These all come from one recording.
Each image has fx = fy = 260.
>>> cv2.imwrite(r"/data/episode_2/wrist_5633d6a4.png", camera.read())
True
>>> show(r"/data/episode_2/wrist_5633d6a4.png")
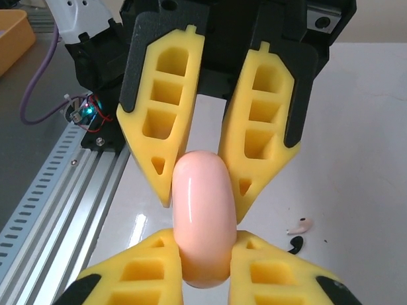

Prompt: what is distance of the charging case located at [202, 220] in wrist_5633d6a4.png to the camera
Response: 0.075 m

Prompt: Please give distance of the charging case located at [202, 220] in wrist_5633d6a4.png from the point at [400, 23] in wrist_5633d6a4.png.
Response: 0.757 m

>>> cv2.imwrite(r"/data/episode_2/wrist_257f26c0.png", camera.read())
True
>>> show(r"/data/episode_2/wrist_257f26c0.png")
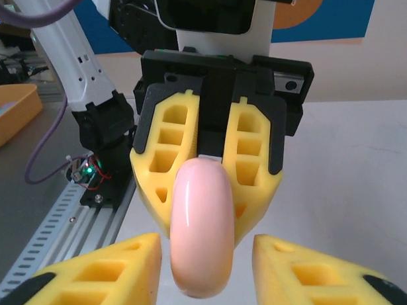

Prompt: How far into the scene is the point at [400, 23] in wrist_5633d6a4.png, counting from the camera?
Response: 0.592 m

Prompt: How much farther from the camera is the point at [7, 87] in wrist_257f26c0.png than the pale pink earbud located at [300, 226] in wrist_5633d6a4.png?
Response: 0.417 m

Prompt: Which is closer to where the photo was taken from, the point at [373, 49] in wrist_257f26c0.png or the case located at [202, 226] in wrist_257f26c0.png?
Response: The case located at [202, 226] in wrist_257f26c0.png

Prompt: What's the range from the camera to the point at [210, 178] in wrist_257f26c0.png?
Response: 0.085 m

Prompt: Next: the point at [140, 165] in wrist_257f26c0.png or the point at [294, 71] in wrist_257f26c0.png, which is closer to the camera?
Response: The point at [140, 165] in wrist_257f26c0.png

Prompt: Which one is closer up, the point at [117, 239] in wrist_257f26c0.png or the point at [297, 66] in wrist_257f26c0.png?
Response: The point at [297, 66] in wrist_257f26c0.png

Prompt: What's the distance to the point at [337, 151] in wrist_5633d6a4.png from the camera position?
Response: 0.382 m

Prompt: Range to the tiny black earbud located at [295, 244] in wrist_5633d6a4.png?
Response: 0.296 m

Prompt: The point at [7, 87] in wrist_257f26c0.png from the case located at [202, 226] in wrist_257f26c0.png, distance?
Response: 0.883 m

